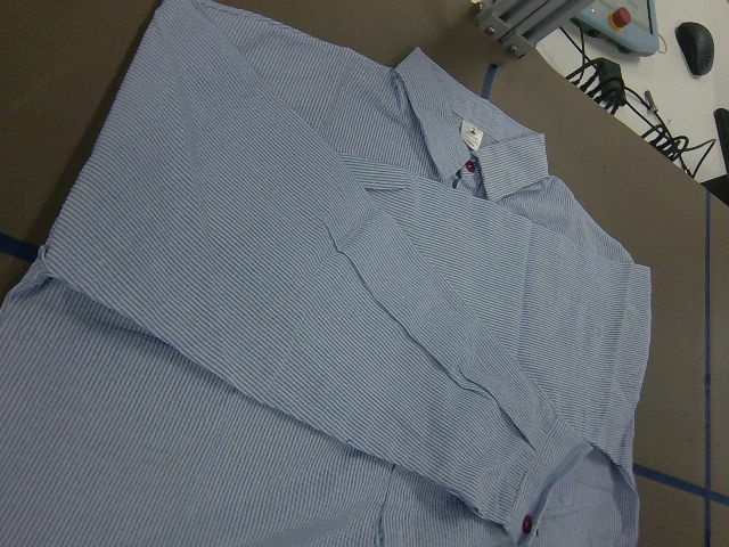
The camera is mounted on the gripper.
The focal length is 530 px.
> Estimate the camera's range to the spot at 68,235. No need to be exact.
About 0.29 m
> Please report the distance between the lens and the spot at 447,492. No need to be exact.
About 0.40 m
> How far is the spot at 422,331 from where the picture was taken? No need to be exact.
About 0.42 m
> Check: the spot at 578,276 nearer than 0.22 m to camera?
No
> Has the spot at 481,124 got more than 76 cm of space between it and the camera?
No
